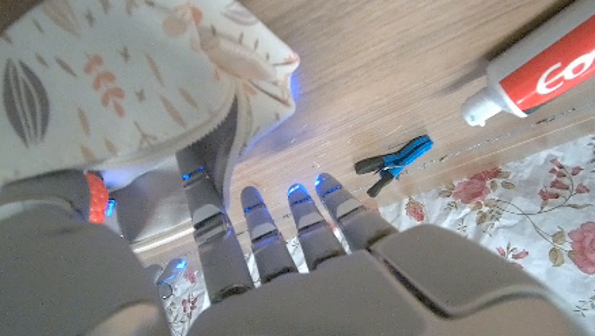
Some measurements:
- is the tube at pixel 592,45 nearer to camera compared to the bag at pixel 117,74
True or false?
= false
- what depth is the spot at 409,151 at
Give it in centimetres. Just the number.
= 31.3
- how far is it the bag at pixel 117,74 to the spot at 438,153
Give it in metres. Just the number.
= 0.372
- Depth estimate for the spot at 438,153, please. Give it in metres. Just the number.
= 0.385
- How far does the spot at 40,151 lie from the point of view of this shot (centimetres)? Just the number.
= 8.1
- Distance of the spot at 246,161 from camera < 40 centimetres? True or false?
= true
